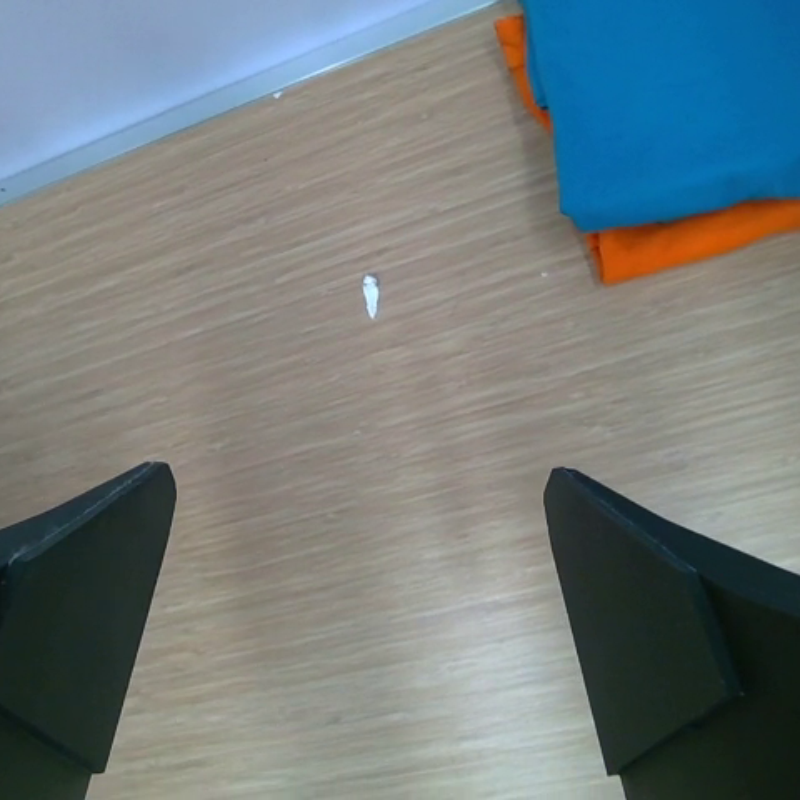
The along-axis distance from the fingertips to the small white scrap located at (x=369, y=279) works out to 27.4 cm.
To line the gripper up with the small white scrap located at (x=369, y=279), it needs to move 0.4 cm to the right.
